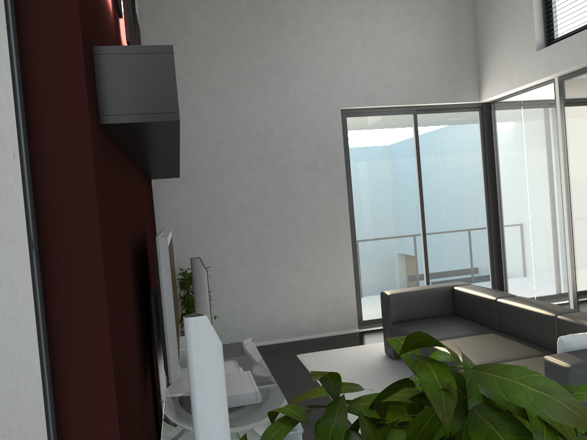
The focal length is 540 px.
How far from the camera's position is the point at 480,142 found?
6.97 meters

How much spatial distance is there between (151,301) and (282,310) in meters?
3.03

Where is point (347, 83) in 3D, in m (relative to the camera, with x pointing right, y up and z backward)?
(0.65, 1.64, -6.46)

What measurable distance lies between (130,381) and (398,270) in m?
4.83

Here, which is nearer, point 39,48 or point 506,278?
point 39,48

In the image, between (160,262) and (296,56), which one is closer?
(160,262)

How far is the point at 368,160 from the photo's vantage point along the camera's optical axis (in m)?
6.63

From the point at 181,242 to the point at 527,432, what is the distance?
591 cm

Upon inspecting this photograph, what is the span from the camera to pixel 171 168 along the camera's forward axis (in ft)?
14.6

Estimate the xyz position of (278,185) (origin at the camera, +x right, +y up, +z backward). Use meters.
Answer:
(-0.17, 0.40, -6.30)

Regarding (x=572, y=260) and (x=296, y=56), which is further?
(x=296, y=56)

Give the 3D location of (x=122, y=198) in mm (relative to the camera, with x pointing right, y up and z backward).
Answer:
(-848, 106, -2683)

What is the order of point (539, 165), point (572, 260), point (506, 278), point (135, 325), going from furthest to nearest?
point (506, 278), point (539, 165), point (572, 260), point (135, 325)

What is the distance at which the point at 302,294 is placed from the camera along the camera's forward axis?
638 cm

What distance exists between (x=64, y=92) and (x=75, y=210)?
40 cm

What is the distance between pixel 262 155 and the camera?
6257 millimetres

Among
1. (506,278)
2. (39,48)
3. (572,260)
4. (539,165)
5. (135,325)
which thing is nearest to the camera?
(39,48)

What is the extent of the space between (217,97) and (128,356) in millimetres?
4284

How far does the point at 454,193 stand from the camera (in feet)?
22.6

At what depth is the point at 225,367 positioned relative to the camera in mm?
4067

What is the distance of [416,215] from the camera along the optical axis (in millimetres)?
6767

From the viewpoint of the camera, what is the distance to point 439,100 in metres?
6.70

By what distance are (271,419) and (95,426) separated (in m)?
1.59
